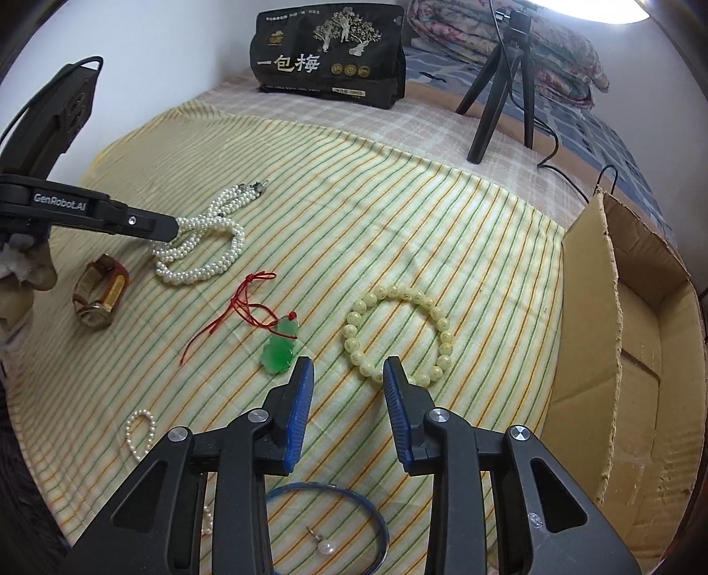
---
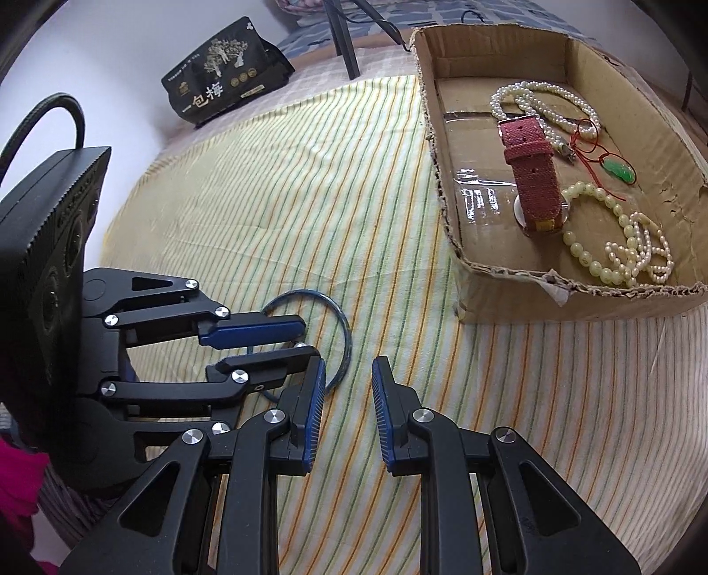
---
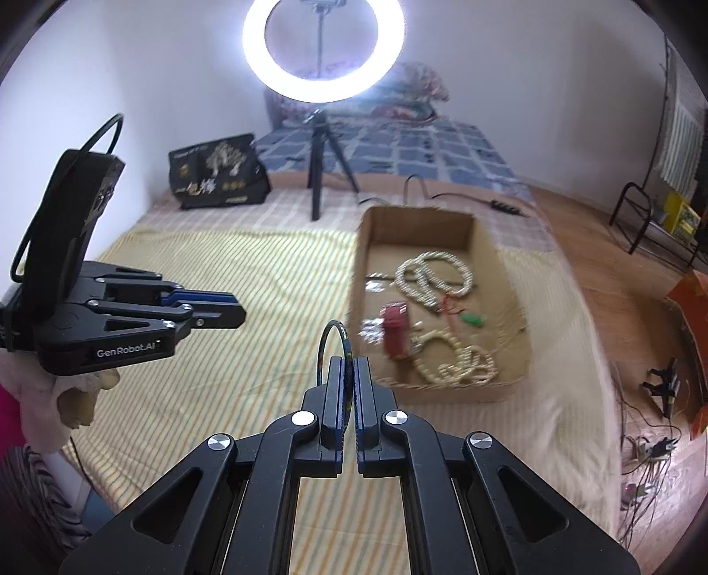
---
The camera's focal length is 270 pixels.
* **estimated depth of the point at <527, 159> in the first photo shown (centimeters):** 25
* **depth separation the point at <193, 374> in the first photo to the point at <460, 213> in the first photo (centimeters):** 6
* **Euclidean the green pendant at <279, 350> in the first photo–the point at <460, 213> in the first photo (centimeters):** 16
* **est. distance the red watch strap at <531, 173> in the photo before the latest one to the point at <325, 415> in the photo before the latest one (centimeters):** 15
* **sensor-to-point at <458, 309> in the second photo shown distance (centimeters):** 12
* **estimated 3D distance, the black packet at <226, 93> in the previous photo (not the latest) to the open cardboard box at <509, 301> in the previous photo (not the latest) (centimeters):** 52
